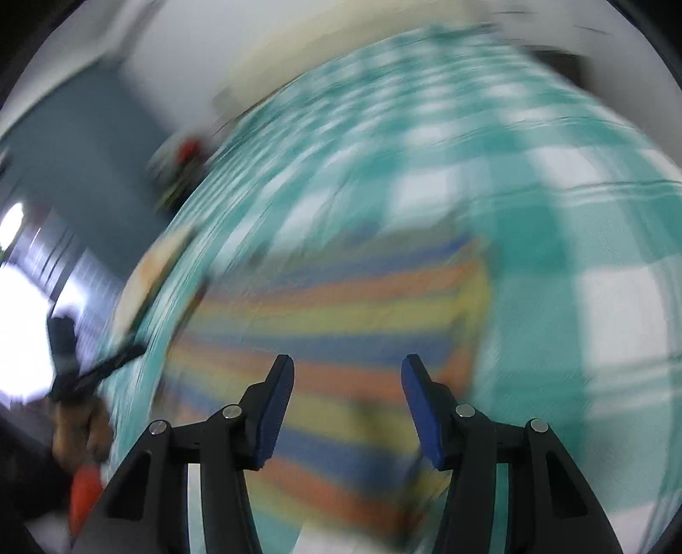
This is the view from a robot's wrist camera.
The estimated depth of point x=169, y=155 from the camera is 61 inches.
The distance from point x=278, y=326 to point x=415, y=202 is 8 inches.
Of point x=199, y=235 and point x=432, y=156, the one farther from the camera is point x=199, y=235.
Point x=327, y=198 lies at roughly 15 inches from the camera.
